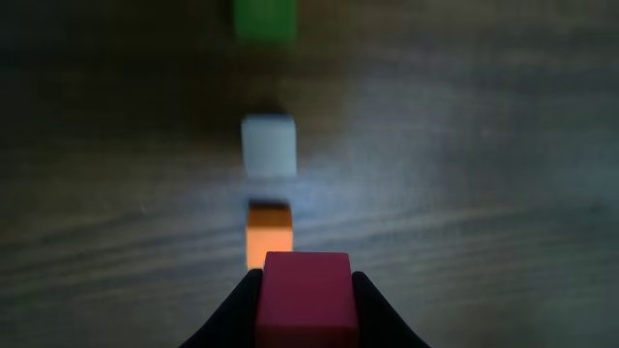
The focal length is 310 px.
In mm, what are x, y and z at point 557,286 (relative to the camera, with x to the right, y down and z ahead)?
(191, 84, 233)

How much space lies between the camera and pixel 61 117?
0.543ft

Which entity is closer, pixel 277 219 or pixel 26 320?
pixel 277 219

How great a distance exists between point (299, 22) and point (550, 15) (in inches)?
5.46

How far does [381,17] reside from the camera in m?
0.164

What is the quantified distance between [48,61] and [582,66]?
11.52 inches

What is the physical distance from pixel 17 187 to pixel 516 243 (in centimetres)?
31.5

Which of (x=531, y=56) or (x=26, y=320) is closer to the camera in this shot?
(x=531, y=56)

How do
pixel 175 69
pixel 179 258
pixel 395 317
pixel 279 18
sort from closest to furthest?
pixel 395 317
pixel 279 18
pixel 175 69
pixel 179 258

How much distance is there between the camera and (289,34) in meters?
0.138

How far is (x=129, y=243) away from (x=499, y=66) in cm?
24.3

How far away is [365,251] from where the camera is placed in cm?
20.8

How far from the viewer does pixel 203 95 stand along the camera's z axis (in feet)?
0.552

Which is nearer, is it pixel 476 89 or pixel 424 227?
pixel 476 89

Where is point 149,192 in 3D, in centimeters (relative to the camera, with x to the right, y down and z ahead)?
(-8.9, 1.1, 18.3)

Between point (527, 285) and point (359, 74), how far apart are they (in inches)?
7.92

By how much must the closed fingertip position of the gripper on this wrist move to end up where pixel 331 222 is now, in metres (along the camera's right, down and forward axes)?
(0.018, -0.005, 0.103)

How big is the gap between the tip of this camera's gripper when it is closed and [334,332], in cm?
2.4

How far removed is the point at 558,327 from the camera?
9.70 inches

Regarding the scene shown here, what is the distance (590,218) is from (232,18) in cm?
26.7

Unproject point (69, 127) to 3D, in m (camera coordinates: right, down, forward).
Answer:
(-0.126, -0.026, 0.167)

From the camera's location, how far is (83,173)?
6.91 inches

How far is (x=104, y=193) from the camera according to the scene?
0.592 ft

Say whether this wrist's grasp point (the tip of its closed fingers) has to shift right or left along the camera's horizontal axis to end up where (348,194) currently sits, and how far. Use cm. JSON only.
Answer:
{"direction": "right", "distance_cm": 2.8}

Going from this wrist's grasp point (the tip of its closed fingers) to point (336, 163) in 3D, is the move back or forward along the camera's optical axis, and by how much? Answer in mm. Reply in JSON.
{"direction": "forward", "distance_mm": 91}

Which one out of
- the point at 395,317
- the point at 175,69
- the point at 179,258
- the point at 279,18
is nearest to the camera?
the point at 395,317

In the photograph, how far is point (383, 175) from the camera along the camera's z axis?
7.56 inches
